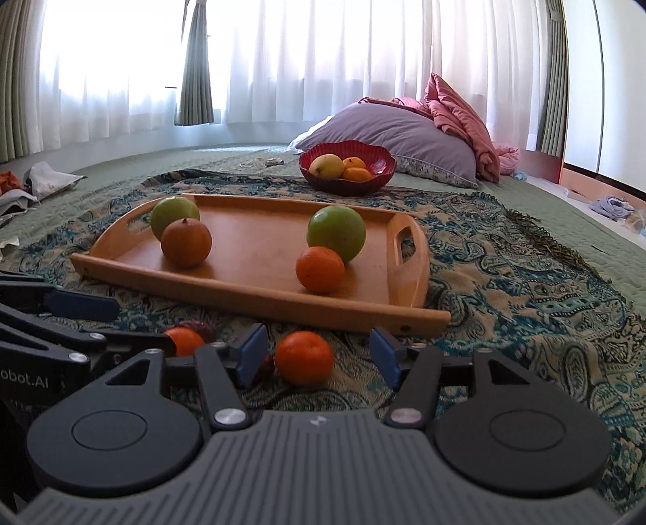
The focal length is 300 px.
how far away is the small orange located at x=319, y=268 from the camera in this shot
Use millimetres. Roughly is fine. Tell me briefly.

Roughly 240 mm.

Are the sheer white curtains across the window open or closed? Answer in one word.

Closed

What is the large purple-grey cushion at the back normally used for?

Resting the head

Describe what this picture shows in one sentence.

A black robotic gripper faces a wooden tray with fruit on a patterned cloth, with a red bowl of fruit, a pillow and curtained windows behind it.

